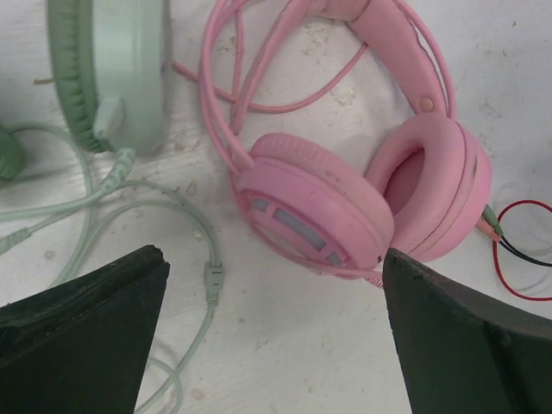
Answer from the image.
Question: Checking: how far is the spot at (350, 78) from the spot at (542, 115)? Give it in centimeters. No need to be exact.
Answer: They're about 22cm apart.

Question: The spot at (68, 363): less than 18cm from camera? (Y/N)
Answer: Y

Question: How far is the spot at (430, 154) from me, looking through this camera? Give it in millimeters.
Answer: Roughly 229mm from the viewpoint.

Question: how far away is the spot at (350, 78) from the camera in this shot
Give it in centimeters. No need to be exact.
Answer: Roughly 30cm from the viewpoint.

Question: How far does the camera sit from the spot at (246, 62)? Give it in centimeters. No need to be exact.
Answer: The spot at (246, 62) sits about 27cm away.

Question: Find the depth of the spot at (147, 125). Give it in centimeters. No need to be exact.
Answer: The camera is 18cm from the spot at (147, 125).

